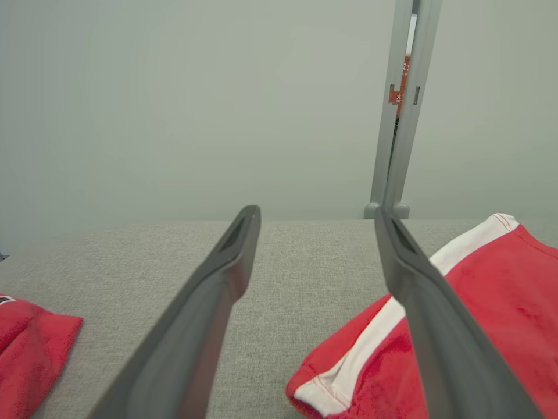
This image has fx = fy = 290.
the spot at pixel [39, 183] depth - 681 mm
nearest to cam (the spot at pixel [223, 160]|the spot at pixel [91, 391]) - The spot at pixel [91, 391]
estimated 3D distance, the spot at pixel [39, 183] to the spot at pixel [311, 359] - 778 mm
